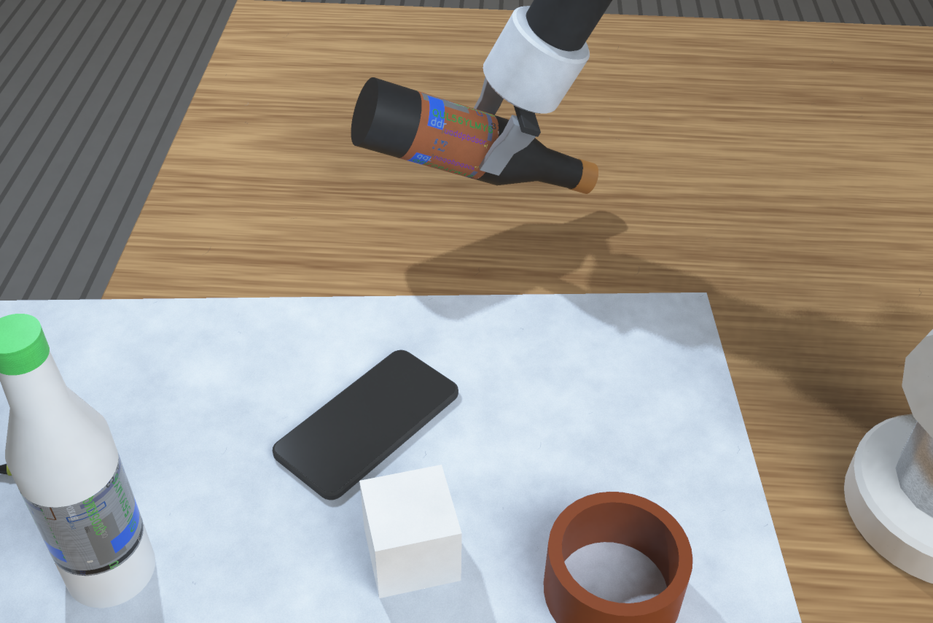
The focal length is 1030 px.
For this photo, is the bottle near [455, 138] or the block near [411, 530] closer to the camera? block
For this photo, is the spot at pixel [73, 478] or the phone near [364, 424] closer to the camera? spot at pixel [73, 478]
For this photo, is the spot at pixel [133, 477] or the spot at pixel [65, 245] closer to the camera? spot at pixel [133, 477]
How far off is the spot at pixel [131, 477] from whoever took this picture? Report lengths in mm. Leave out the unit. 765
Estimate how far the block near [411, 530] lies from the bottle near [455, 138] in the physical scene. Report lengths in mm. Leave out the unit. 362
